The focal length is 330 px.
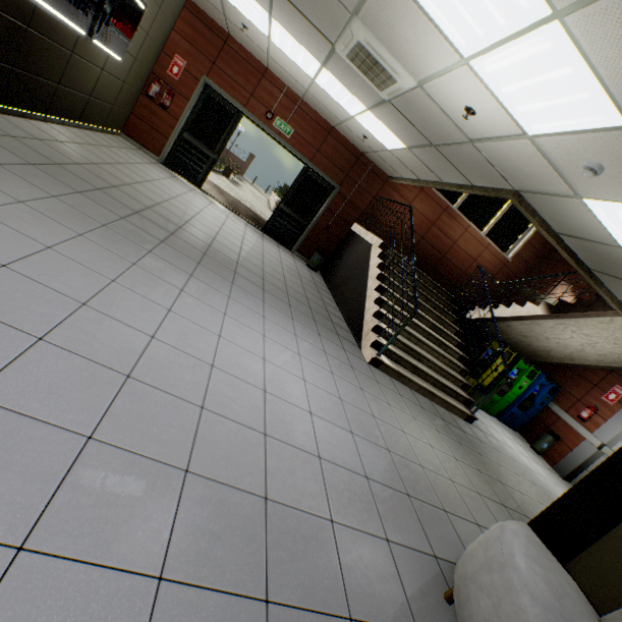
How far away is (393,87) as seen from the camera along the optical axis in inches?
161

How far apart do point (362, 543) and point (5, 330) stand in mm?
2449

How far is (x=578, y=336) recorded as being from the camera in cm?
697

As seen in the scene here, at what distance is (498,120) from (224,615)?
4415mm

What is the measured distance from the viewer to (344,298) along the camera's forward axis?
24.8 feet

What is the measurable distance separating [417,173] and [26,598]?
7668 millimetres

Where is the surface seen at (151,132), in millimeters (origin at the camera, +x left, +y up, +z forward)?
(3831, 4286, 7826)

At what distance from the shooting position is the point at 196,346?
9.03ft

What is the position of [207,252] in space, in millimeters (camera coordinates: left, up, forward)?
(1532, 862, 4836)

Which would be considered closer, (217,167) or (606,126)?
(606,126)

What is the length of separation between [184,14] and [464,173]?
22.8 feet

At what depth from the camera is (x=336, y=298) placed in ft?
26.1

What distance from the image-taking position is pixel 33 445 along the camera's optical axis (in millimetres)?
1421

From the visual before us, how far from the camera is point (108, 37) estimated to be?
5205mm

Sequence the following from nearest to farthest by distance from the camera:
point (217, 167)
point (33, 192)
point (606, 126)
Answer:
point (606, 126) → point (33, 192) → point (217, 167)

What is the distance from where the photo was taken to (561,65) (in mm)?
2256

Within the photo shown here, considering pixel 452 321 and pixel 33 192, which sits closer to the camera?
pixel 33 192

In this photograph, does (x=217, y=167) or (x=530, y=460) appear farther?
(x=217, y=167)

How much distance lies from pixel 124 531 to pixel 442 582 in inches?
84.6

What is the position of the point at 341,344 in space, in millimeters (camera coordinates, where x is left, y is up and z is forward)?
(-501, -540, 5275)

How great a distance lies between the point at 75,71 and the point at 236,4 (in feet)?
9.22

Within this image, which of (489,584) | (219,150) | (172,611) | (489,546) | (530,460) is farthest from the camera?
(219,150)

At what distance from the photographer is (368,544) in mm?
2144
